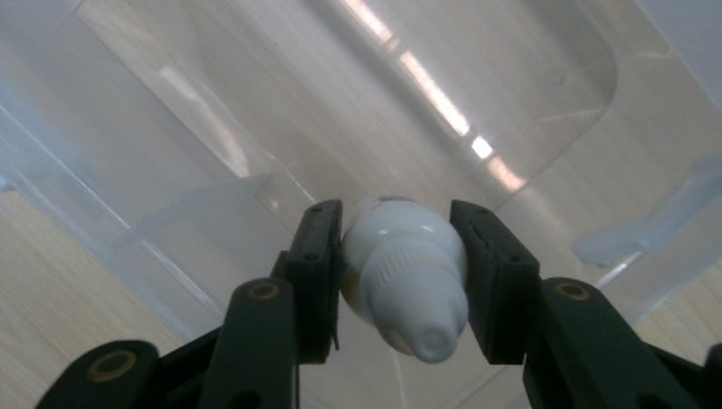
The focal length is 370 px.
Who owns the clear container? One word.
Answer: Unknown
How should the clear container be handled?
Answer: Lift it gently by its sides and keep it level, since thin plastic can flex or crack.
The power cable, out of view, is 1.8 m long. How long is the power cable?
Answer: 1.8 m
What's the z-distance of the spot at pixel (x=544, y=169) from the camera?
Answer: 0.187 m
Please compare the spot at pixel (x=470, y=389) and the spot at pixel (x=300, y=290) and say which is nearer to the camera.
Answer: the spot at pixel (x=300, y=290)
Tell me how far into the scene the small white bottle near (x=404, y=283) sits, measured from the camera.
Answer: 0.071 m
how far away is the spot at pixel (x=349, y=179) from the spot at pixel (x=618, y=247)
Answer: 0.146 m
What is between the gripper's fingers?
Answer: A small white bottle is held between the two black fingers.
